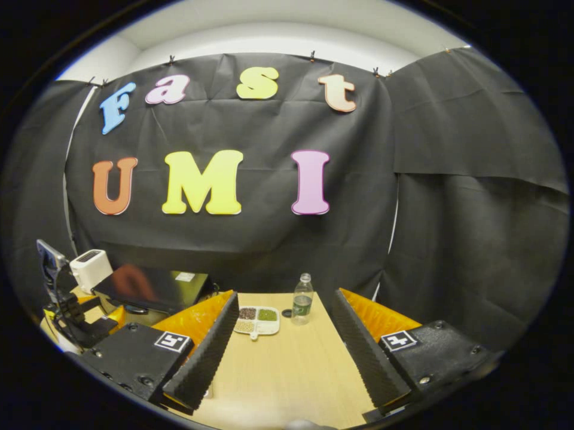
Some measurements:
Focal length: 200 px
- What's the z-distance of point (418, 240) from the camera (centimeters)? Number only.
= 63.6
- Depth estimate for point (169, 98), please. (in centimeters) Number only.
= 60.4
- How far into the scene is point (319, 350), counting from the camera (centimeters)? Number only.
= 41.2
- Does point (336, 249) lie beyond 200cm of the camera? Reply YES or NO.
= NO
